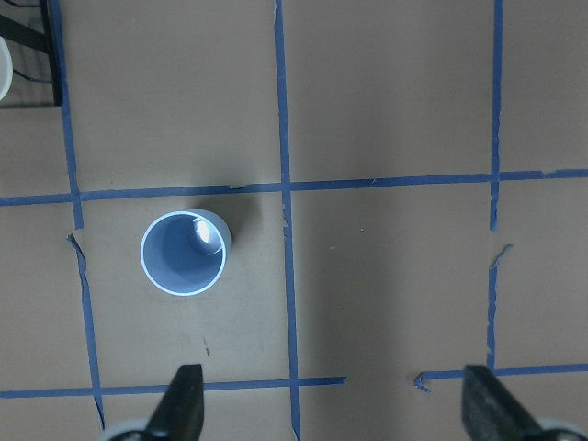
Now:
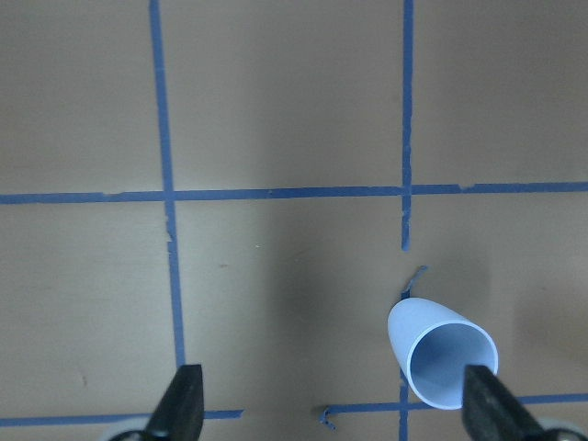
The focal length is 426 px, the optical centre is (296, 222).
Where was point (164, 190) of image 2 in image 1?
[282, 182]
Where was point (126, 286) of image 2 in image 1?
[247, 266]
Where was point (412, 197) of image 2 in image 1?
[500, 182]
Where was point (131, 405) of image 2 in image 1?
[249, 373]
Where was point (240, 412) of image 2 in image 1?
[343, 378]
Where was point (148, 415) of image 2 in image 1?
[264, 382]
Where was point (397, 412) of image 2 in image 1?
hidden
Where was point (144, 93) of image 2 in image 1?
[265, 96]
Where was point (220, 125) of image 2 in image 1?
[331, 123]
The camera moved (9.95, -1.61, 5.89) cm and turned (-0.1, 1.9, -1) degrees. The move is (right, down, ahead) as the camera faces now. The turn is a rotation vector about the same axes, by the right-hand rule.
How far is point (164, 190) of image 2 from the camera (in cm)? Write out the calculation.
In image 1: (282, 182)
Lens distortion: small
Without the rotation = (282, 182) rotated by (0.1, -1.9, 1) degrees = (269, 181)
Shift in x = 269 − 164 = 105 px
Pixels from centre = 269 − 296 = -27 px
Depth = (focal length × move right − pixels from centre × move ahead) ÷ shift = (426 × 9.95 − (-27) × 5.89) ÷ 105 = (4238.7 − (-159.03)) ÷ 105 = 4397.73 ÷ 105 = 41.9 cm
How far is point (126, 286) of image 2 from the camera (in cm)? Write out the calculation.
In image 1: (247, 266)
Lens distortion: small
Without the rotation = (247, 266) rotated by (0.1, -1.9, 1) degrees = (232, 264)
Shift in x = 232 − 126 = 106 px
Pixels from centre = 232 − 296 = -64 px
Depth = (focal length × move right − pixels from centre × move ahead) ÷ shift = (426 × 9.95 − (-64) × 5.89) ÷ 106 = (4238.7 − (-376.96)) ÷ 106 = 4615.66 ÷ 106 = 43.5 cm
